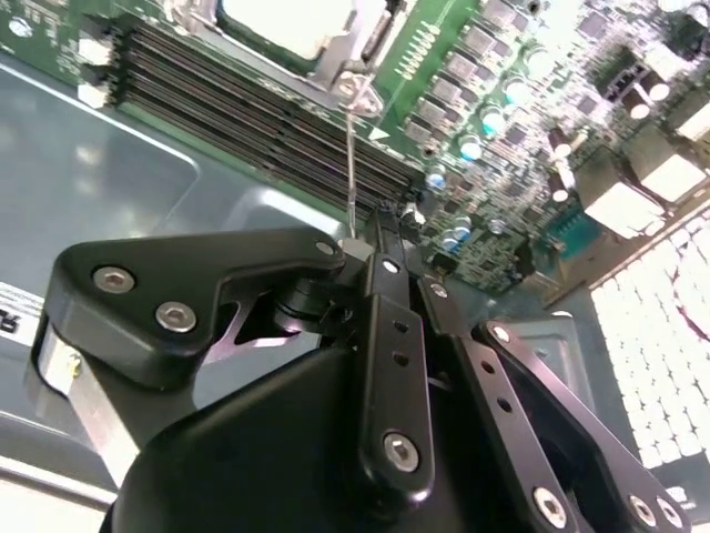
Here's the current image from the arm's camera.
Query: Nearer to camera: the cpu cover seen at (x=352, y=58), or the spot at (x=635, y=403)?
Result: The spot at (x=635, y=403)
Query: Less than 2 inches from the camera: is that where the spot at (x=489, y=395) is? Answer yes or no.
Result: No
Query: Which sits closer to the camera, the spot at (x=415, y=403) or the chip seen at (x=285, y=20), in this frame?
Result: The spot at (x=415, y=403)
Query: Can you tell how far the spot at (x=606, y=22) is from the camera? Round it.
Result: 6 inches
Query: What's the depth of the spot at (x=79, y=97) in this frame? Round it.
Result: 7 inches
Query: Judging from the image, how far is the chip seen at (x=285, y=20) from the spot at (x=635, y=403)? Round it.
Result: 7 inches
